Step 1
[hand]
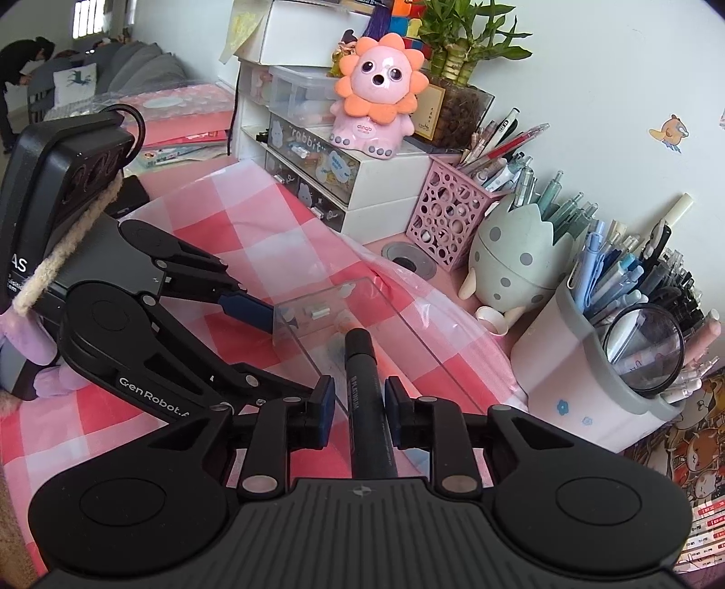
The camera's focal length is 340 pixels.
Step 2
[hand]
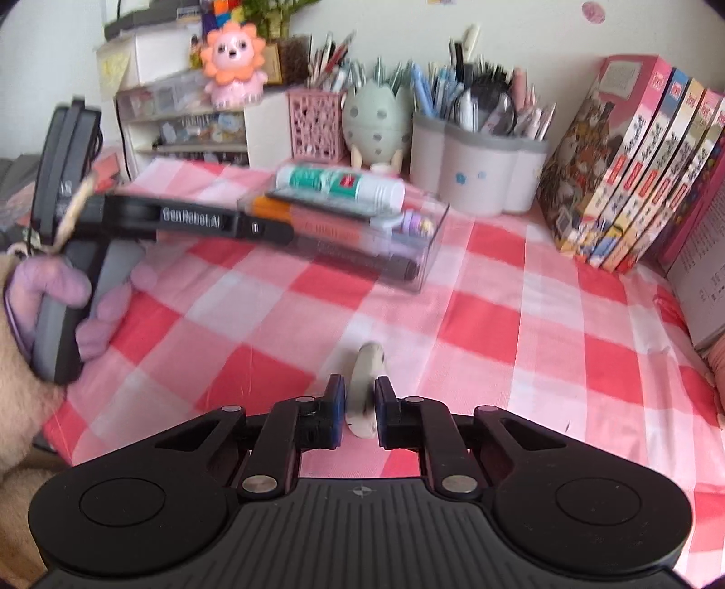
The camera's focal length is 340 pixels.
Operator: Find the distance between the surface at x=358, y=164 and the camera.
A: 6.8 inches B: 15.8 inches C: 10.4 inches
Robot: B: 15.8 inches
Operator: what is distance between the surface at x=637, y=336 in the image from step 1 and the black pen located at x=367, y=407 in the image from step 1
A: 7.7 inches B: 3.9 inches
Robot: A: 7.7 inches
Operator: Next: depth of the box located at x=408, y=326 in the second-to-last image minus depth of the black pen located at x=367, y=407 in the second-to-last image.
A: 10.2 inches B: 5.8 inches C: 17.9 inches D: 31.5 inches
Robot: B: 5.8 inches
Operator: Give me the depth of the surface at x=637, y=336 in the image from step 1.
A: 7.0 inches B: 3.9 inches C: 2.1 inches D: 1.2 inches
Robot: A: 7.0 inches
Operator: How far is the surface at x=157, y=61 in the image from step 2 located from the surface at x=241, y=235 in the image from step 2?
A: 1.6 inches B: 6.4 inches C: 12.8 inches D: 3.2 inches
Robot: C: 12.8 inches
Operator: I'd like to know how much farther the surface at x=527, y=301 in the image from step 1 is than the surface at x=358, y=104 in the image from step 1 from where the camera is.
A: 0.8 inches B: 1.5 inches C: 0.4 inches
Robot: B: 1.5 inches
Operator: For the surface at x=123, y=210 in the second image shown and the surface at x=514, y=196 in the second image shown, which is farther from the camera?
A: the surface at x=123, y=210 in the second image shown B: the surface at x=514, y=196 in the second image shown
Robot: B: the surface at x=514, y=196 in the second image shown
